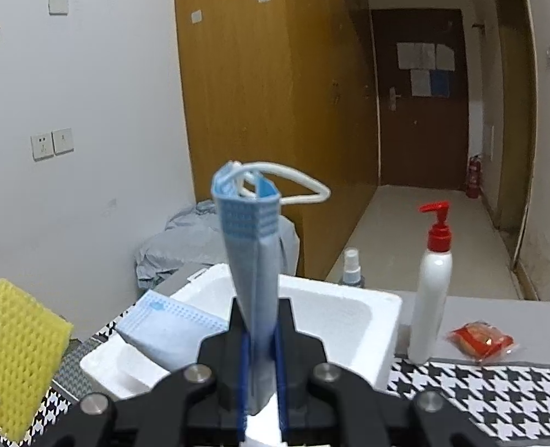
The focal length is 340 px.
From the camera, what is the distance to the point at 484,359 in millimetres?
340

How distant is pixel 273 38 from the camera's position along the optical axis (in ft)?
4.23

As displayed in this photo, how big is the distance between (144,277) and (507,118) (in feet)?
8.92

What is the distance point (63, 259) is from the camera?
106.0 cm

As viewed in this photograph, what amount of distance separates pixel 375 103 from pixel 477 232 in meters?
1.83

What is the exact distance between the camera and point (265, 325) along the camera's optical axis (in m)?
0.10

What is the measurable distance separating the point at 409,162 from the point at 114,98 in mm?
3291

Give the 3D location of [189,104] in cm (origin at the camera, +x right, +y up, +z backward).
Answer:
(-42.2, 59.6, -157.5)

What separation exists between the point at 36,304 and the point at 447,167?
3962mm

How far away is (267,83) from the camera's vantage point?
138.1 cm

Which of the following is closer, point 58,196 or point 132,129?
point 58,196

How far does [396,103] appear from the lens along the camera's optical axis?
3453 mm

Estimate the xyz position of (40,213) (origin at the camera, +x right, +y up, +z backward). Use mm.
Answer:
(-804, 33, -958)

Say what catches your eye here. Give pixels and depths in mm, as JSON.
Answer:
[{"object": "white pump bottle", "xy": [429, 301], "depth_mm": 342}, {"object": "folded blue face mask", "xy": [255, 262], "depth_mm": 91}, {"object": "small red packet", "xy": [482, 341], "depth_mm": 359}]

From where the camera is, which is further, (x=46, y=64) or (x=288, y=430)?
(x=46, y=64)

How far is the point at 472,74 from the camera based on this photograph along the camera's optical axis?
2956mm

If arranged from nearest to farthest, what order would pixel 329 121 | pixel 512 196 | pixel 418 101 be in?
pixel 329 121, pixel 512 196, pixel 418 101

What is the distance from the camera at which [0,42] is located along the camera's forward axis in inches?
27.32
